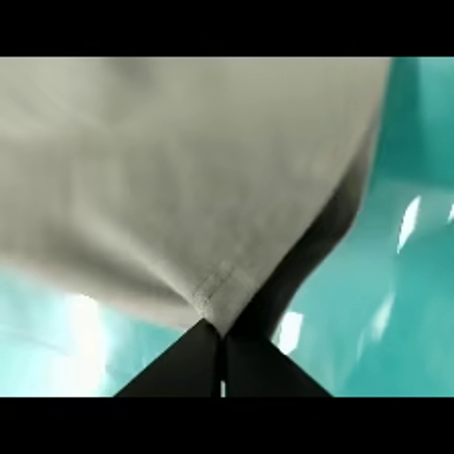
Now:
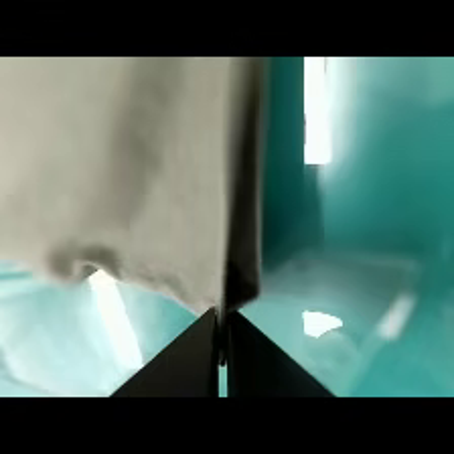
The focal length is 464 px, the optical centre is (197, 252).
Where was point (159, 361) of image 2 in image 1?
on the gripper
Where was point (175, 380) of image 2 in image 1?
on the gripper
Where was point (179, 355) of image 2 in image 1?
on the gripper
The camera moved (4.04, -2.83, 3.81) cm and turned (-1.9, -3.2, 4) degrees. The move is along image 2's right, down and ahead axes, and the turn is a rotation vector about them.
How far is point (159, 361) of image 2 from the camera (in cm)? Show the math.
Same point in image 1: it moves with the camera, so can't triangulate
Depth by eye ≈ 12.2 cm
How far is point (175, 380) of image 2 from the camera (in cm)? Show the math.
Same point in image 1: it moves with the camera, so can't triangulate
Depth by eye ≈ 11.1 cm
